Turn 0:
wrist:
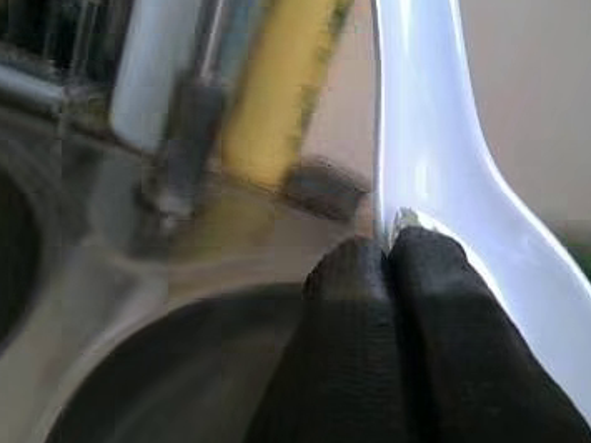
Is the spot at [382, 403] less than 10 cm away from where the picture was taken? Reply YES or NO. YES.
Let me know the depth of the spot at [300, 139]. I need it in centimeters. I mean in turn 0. Maybe 44.9 cm.
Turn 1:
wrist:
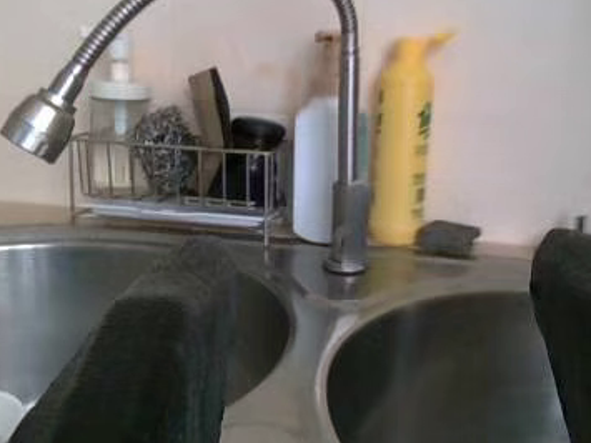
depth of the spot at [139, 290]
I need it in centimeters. The camera is 7.8 cm from the spot at [139, 290].
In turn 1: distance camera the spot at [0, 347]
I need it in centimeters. Maybe 60.9 cm.
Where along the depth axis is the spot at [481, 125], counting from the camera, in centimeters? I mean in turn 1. 63.0 cm from the camera.
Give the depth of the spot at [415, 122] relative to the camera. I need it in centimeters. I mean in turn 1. I'd estimate 60.3 cm.
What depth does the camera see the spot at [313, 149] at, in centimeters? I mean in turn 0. The camera is 47.8 cm from the spot at [313, 149].
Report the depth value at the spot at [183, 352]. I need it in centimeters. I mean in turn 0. Depth: 29.9 cm.
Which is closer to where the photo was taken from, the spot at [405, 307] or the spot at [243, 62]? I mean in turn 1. Closer: the spot at [405, 307]
